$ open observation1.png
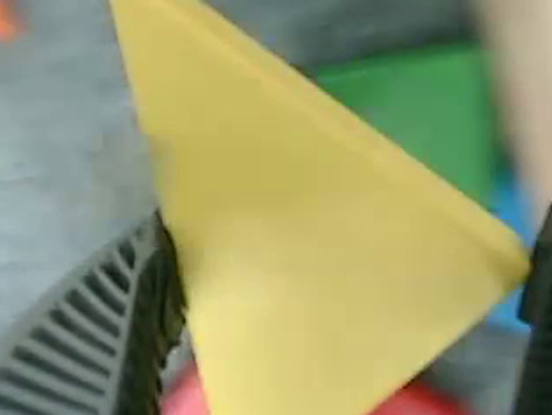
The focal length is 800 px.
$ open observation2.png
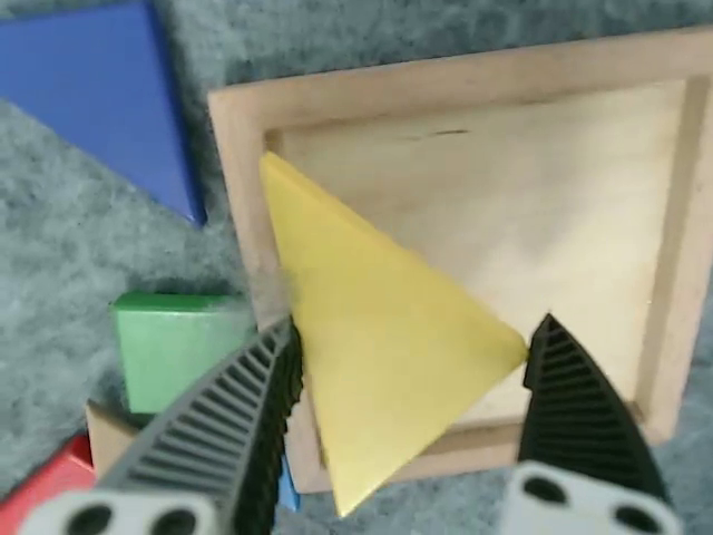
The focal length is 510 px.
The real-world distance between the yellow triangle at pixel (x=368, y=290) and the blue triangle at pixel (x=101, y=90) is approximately 0.074 m.
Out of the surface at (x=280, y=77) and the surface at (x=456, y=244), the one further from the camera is the surface at (x=456, y=244).
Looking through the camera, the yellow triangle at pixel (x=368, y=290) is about 0.106 m away.
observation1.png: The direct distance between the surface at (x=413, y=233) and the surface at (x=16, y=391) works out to 0.052 m.
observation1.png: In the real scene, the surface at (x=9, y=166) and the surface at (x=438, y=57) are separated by 0.091 m, point to point.
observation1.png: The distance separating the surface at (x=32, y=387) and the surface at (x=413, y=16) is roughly 0.100 m.
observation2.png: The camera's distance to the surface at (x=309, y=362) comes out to 0.118 m.
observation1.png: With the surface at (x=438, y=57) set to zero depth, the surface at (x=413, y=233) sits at -0.045 m.
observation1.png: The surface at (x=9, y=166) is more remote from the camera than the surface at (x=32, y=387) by 0.078 m.
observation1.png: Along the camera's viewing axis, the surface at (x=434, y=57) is 0.151 m out.
